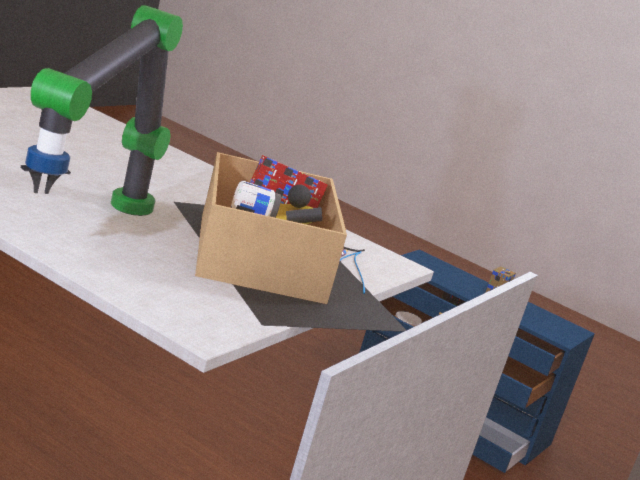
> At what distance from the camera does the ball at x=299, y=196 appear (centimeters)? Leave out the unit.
241
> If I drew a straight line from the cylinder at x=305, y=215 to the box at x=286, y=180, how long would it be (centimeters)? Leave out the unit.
20
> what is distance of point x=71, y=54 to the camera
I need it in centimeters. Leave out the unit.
639
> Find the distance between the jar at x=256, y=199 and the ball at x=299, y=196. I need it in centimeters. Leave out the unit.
16
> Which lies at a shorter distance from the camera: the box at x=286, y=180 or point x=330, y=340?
box at x=286, y=180
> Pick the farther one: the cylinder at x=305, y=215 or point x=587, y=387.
point x=587, y=387
